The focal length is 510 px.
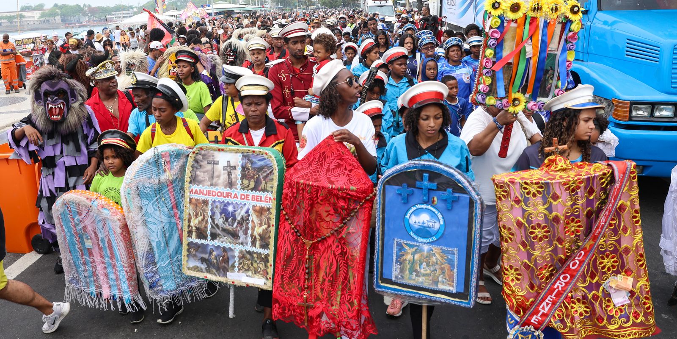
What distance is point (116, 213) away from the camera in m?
3.79

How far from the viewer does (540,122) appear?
4656 millimetres

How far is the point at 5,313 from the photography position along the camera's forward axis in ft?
14.6

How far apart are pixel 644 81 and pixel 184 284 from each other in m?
5.30

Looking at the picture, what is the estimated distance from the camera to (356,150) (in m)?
3.48

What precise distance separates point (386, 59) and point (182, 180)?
12.5 feet

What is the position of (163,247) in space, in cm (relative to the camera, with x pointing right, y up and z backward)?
(-131, -58, -381)

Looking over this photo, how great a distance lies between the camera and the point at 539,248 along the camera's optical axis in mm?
2963

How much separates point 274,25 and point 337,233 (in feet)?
62.4

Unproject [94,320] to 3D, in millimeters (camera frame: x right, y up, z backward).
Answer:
(-2041, -1268, -4289)

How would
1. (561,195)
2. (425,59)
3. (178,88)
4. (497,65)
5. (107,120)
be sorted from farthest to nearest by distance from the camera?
1. (425,59)
2. (107,120)
3. (178,88)
4. (497,65)
5. (561,195)

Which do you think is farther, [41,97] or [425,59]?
[425,59]

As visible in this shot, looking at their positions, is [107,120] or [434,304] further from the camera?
[107,120]

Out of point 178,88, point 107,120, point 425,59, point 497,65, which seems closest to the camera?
point 497,65

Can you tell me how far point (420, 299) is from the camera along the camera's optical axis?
10.3 ft

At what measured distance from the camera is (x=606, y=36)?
6.15 meters

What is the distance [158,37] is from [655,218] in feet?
35.0

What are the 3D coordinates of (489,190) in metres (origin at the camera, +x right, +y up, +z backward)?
(1.19, -0.16, -4.02)

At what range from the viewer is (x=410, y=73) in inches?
315

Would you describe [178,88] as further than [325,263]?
Yes

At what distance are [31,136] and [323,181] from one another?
3.31 metres

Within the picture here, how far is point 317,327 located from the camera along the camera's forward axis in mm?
3367

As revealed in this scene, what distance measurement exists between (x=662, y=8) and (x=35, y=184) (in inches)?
297
